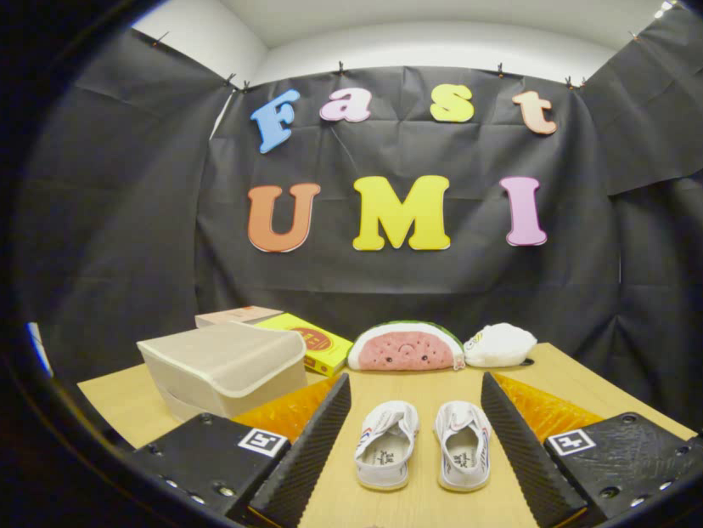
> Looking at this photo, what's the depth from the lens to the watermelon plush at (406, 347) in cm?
63.8
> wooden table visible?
yep
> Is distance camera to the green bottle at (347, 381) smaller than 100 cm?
not found
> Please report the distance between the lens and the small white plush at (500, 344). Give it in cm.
57.4
